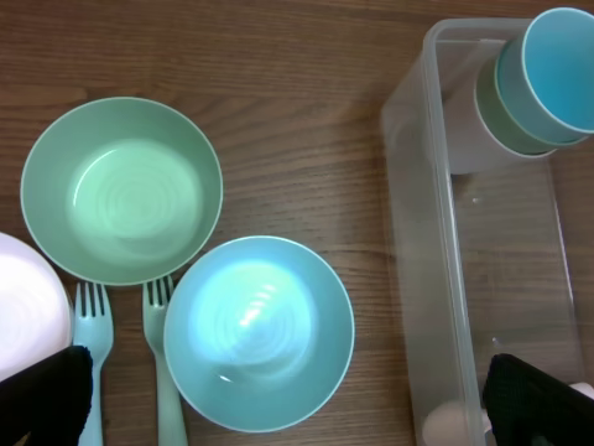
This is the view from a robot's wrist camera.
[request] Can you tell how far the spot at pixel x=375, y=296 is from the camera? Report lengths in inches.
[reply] 12.5
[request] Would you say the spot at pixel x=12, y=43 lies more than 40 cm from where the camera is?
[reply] no
